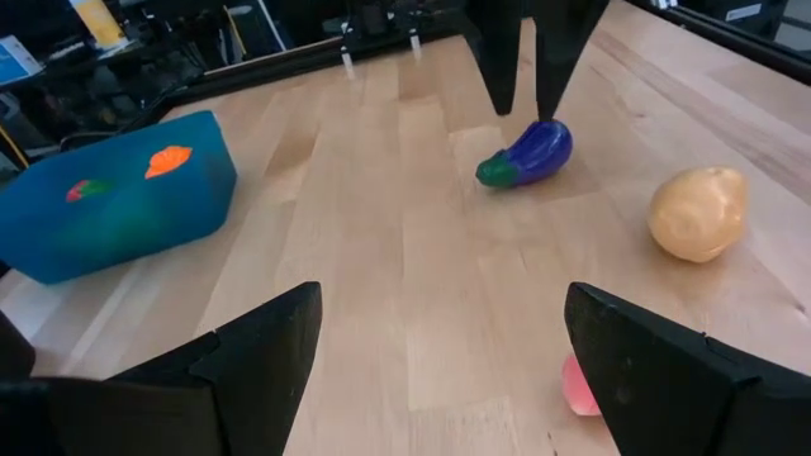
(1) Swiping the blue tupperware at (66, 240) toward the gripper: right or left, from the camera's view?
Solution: right
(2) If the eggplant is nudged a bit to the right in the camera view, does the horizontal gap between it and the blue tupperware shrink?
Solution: no
